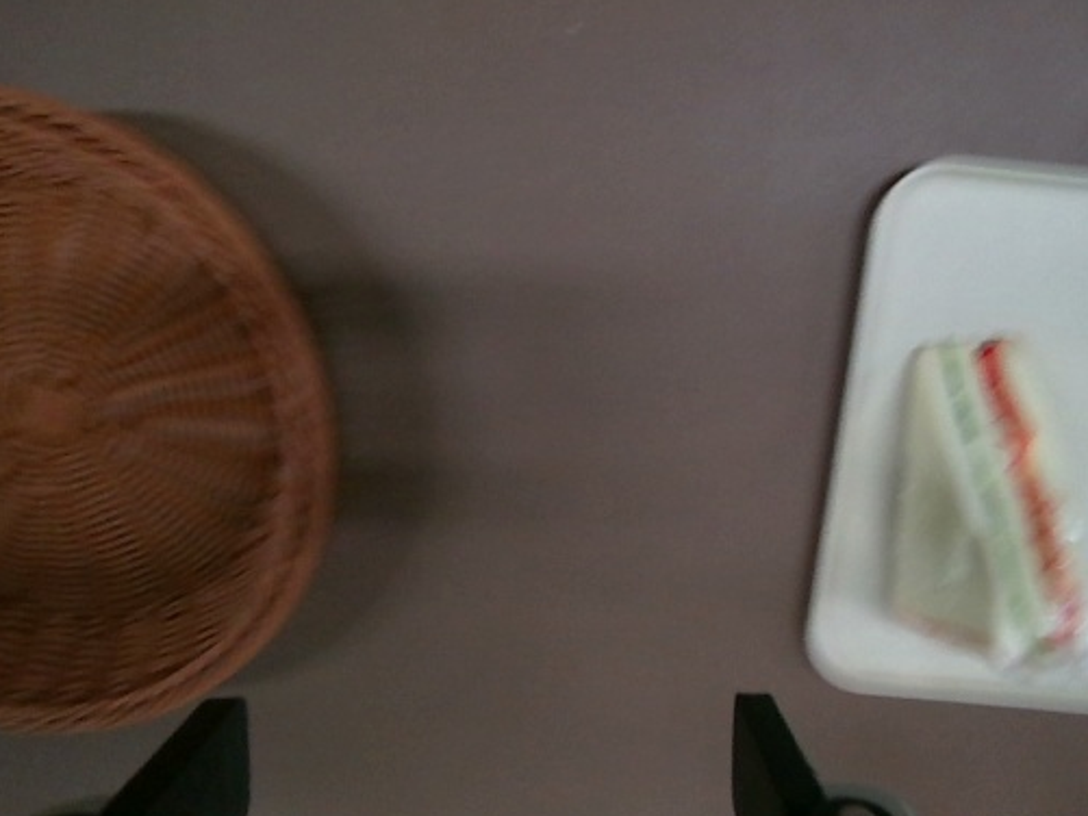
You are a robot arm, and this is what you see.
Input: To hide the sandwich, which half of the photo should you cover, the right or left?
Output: right
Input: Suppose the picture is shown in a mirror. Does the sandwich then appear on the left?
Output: yes
